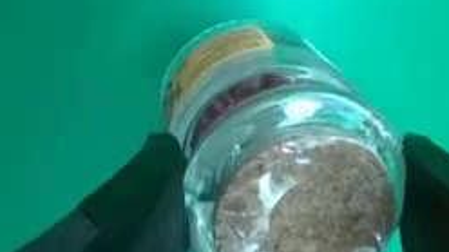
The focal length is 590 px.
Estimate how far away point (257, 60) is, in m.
0.115
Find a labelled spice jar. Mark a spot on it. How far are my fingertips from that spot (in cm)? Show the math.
Where the fingertips would meet: at (291, 160), depth ≈ 10.9 cm
Labelled spice jar: at (294, 176), depth ≈ 8.7 cm
Forward = object depth − fingertip depth = 8.7 − 10.9 = -2.2 cm
Right of the fingertips ≈ -0.2 cm
Down from the fingertips ≈ -0.1 cm
Distance = √(forward² + right² + down²) = √((-2.2)² + (-0.2)² + (-0.1)²) = 2.2 cm
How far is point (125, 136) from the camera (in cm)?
17.8
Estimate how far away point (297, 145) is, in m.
0.086
